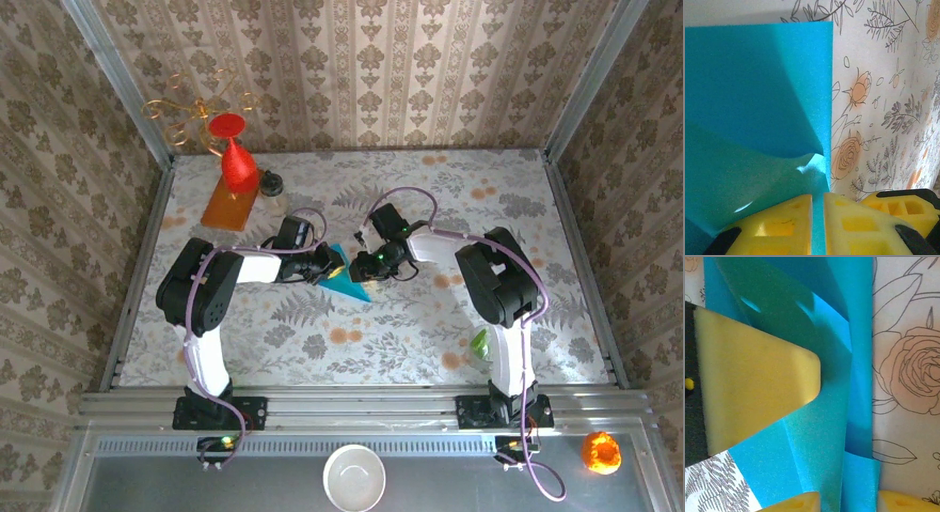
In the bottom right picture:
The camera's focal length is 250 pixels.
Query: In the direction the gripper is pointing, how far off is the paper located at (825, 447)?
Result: That'd be 0.012 metres.
